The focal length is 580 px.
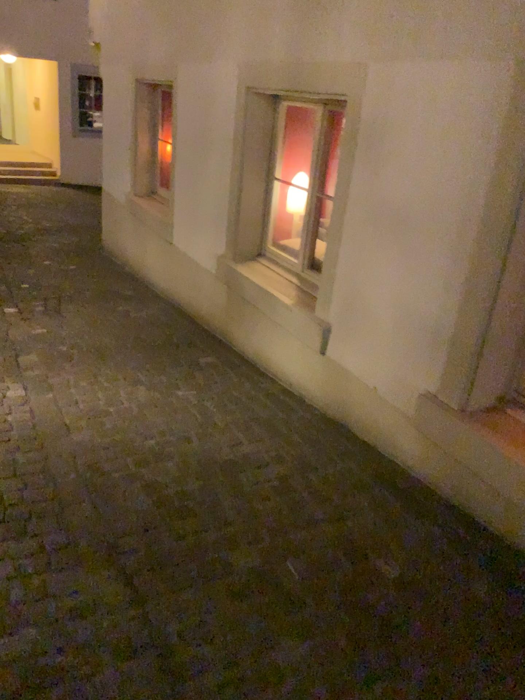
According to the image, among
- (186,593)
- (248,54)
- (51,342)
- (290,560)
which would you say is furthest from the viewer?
(51,342)

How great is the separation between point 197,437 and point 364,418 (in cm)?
76

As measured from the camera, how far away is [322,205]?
324cm

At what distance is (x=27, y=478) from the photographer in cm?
228

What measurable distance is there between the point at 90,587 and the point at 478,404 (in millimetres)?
1472

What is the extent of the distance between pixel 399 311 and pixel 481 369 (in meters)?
0.43

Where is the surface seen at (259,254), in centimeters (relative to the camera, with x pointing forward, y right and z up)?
(383, -1, 58)

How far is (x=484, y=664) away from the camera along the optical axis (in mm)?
1522

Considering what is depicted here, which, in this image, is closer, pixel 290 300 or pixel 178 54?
pixel 290 300

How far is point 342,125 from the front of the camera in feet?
8.81

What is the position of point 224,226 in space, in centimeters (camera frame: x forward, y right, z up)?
(381, -24, 75)

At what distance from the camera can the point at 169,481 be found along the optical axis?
230 cm

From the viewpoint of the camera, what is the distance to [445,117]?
2064 mm

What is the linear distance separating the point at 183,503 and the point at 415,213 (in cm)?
141

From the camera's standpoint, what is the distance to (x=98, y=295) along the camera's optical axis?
490cm

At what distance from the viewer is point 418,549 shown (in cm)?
193

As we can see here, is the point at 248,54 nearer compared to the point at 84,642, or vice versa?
the point at 84,642

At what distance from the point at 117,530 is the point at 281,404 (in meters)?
1.22

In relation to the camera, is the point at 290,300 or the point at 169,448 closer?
the point at 169,448

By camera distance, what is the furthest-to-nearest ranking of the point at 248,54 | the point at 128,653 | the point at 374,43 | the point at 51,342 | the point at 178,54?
the point at 178,54
the point at 51,342
the point at 248,54
the point at 374,43
the point at 128,653

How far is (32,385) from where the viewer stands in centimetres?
315

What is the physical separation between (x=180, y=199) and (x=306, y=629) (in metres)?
3.54

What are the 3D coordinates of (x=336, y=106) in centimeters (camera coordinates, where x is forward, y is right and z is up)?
(298, 38, 121)
